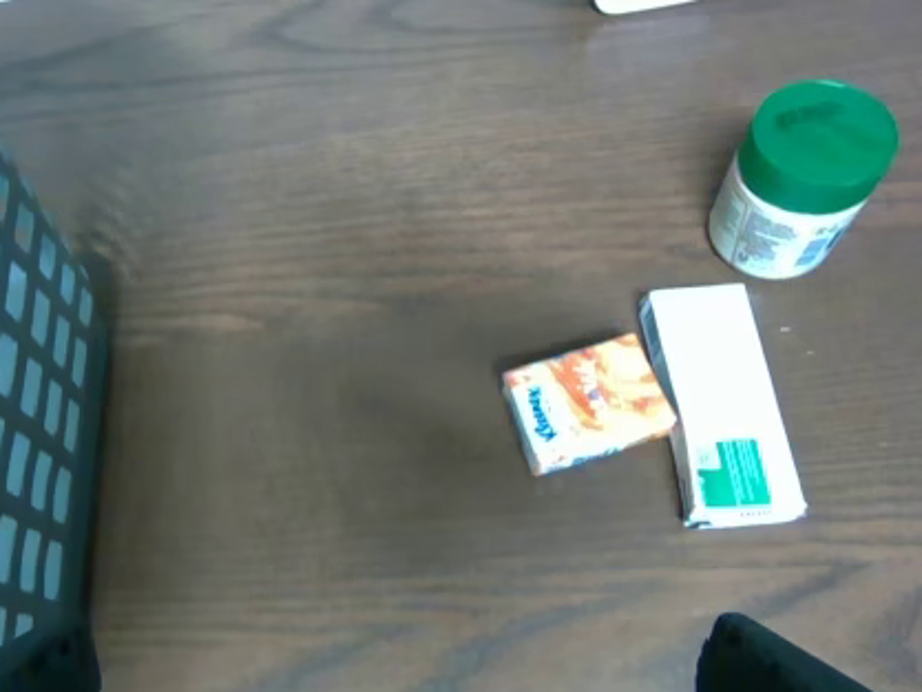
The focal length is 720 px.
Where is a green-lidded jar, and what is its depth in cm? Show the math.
Position in the image: (821, 144)
Edge pixels: (744, 142), (855, 215)
Apparent span = sqrt((855 - 744)**2 + (215 - 142)**2) = 133 px
True span ~ 6.5 cm
Distance = focal length * true span / apparent span = 720 * 6.5 / 133 = 35.2 cm
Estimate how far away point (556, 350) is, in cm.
40.8
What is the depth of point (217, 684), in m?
0.361
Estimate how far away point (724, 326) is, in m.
0.372
